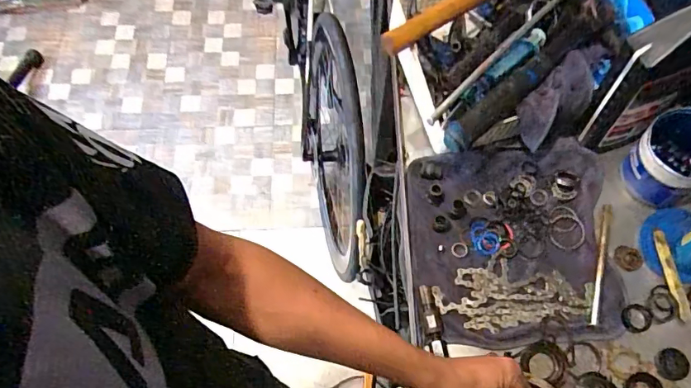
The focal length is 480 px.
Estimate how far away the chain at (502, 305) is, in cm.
60.4
